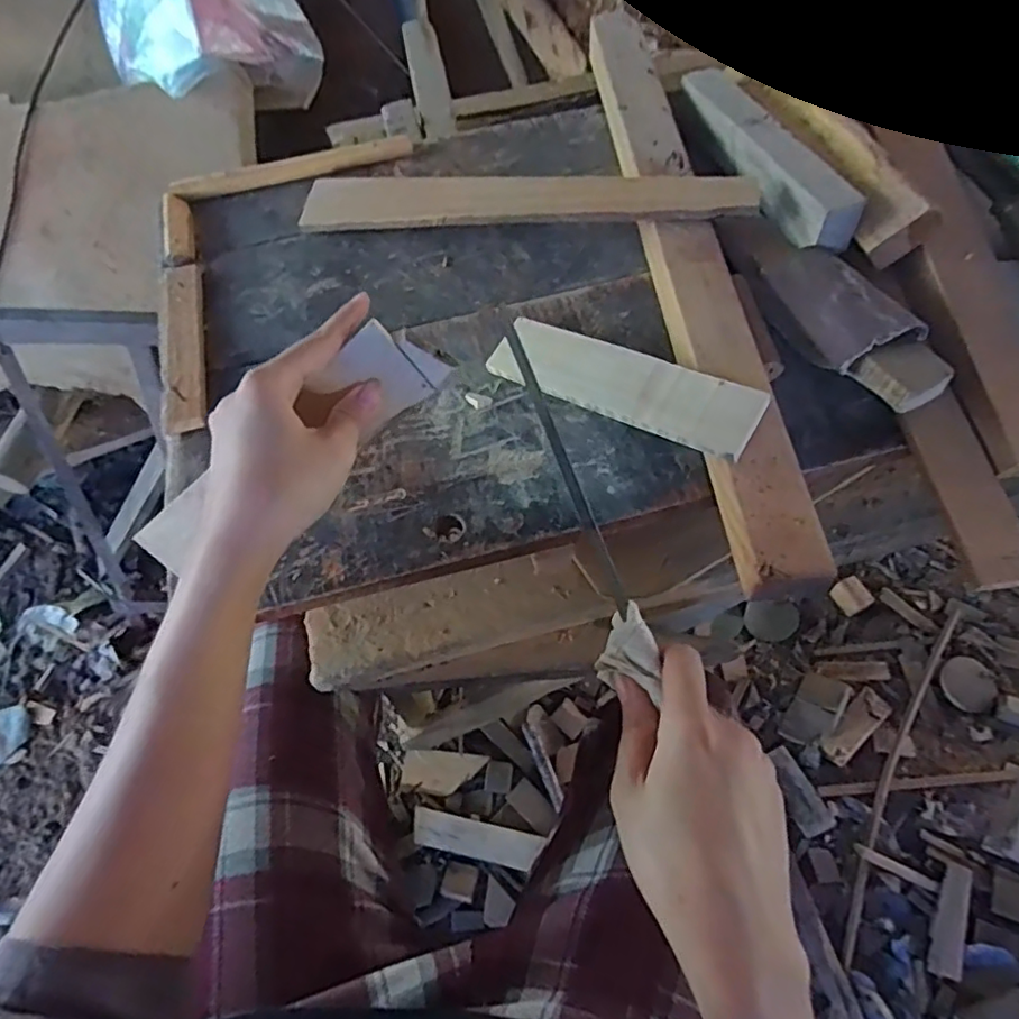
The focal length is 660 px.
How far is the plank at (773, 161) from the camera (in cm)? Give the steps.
Edges: (682, 81), (853, 236)
True span: about 18.2 cm
Span in pixels = sqrt((853 - 682)^2 + (236 - 81)^2) = 231 px
Depth = focal length * true span / span in pixels = 660 * 18.2 / 231 = 52.0 cm
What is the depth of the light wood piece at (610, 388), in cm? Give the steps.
Edges: (498, 347), (756, 430)
True span: about 18.5 cm
Span in pixels = sqrt((756 - 498)^2 + (430 - 347)^2) = 271 px
Depth = focal length * true span / span in pixels = 660 * 18.5 / 271 = 45.1 cm
